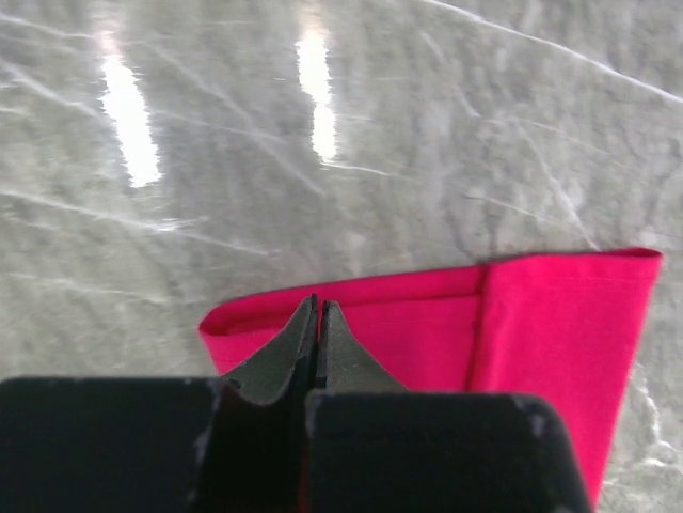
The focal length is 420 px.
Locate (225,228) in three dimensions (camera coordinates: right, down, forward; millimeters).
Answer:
(-54, -15, 197)

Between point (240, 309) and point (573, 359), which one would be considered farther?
point (573, 359)

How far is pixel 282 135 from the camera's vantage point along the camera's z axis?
187 mm

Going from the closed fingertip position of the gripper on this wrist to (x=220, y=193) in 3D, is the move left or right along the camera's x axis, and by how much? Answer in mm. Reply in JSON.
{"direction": "left", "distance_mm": 49}

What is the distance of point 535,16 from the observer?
7.30 inches

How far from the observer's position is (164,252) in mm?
197

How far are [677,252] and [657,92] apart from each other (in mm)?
91

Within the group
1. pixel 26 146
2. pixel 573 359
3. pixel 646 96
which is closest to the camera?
pixel 26 146

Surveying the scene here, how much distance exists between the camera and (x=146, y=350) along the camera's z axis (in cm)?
21.1

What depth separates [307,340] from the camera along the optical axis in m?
0.105

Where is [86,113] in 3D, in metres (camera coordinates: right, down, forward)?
(-0.107, -0.061, 0.174)

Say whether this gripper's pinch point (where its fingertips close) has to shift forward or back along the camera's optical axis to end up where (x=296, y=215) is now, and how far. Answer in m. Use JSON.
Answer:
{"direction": "forward", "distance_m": 0.050}

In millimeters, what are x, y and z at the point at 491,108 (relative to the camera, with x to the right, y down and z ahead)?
(71, -71, 196)

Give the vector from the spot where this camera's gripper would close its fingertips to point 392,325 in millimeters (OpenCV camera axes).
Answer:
(34, 18, 74)

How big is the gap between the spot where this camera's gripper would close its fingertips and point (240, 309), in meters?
0.074

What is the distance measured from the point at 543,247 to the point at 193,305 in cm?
18.5

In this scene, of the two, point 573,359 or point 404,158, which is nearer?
point 404,158

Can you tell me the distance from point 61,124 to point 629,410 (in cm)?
35.6

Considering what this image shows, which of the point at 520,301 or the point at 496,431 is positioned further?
the point at 520,301

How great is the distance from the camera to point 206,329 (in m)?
0.205

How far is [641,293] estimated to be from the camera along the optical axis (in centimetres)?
23.3

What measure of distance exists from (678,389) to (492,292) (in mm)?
160

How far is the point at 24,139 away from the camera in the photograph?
174 mm

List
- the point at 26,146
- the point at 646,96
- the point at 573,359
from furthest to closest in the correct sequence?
the point at 573,359 > the point at 646,96 > the point at 26,146

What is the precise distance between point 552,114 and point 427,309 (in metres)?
0.114

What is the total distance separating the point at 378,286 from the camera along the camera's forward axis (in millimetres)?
216

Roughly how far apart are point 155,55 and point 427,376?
207 mm
